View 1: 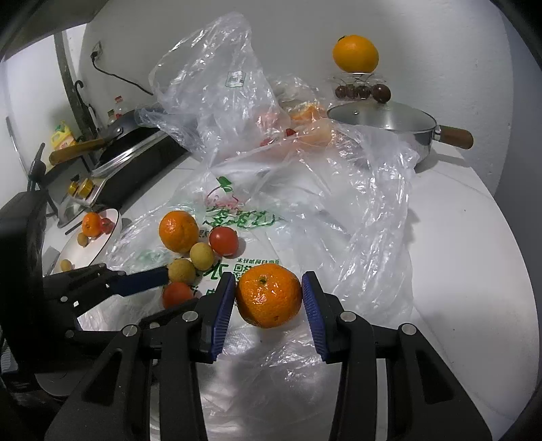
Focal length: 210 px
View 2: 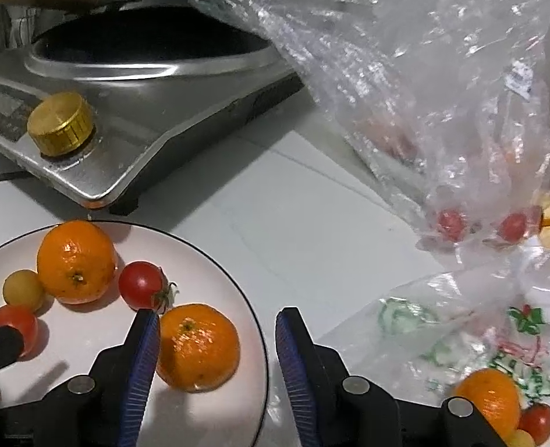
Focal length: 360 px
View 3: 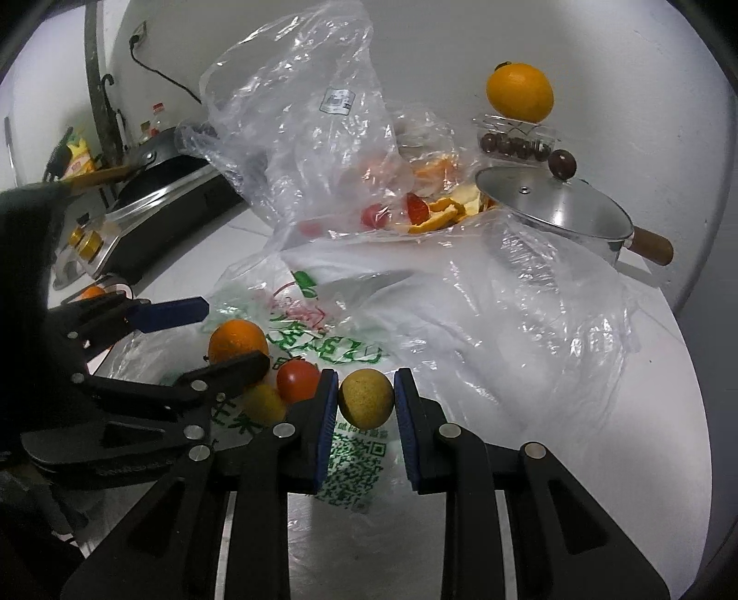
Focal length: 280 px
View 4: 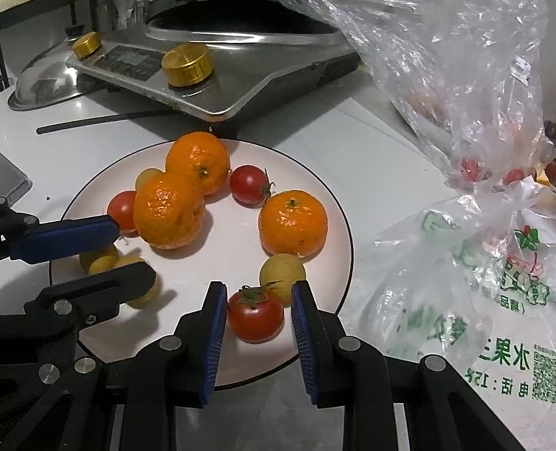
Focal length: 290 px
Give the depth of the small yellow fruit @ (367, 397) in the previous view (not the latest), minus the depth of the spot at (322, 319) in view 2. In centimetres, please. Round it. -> -10 cm
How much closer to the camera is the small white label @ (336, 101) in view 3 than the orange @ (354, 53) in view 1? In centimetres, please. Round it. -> 4 cm
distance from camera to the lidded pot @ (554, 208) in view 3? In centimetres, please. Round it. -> approx. 21 cm
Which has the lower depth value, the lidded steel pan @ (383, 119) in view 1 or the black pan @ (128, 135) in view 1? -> the lidded steel pan
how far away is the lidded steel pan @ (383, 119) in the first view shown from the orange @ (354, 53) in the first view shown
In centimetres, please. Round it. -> approx. 18 cm
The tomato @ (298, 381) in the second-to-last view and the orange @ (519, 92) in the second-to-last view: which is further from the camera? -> the orange
